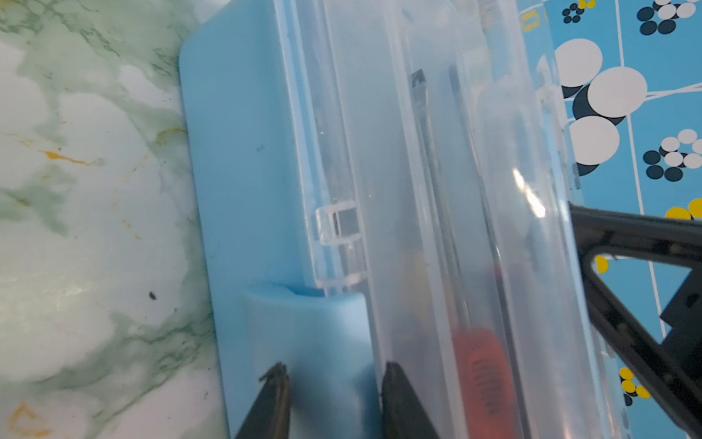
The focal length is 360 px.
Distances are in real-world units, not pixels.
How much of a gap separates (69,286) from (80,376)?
0.026 m

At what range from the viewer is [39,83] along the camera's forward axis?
0.107 meters

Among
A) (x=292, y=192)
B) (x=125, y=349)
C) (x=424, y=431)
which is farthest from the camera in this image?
(x=125, y=349)

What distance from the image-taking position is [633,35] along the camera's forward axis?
57.2cm

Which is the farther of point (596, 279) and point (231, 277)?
point (231, 277)

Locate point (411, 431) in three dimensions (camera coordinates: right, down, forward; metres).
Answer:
(0.012, 0.038, 0.076)

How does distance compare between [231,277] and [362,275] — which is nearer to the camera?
[362,275]

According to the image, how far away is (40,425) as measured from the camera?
0.106m

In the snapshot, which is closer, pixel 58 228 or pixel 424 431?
pixel 424 431

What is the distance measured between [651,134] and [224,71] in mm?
685

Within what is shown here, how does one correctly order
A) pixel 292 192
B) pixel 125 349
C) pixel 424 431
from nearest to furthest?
pixel 424 431, pixel 292 192, pixel 125 349

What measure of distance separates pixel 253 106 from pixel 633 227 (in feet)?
0.397

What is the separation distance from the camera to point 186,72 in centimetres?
14.1

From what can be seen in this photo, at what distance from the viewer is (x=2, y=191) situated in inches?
3.91

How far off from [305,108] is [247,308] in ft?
0.201

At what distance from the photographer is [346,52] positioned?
0.101 meters

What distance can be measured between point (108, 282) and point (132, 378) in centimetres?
3.2

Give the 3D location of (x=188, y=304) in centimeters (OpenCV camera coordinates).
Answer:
(-6.4, 3.0, 14.5)

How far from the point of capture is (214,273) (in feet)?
0.476

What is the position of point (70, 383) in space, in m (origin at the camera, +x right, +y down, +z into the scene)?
(-0.085, 0.046, 0.112)

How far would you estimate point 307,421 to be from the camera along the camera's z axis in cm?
9.8

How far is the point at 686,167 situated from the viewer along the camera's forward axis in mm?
557

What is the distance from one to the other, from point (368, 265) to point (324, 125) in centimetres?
4.0
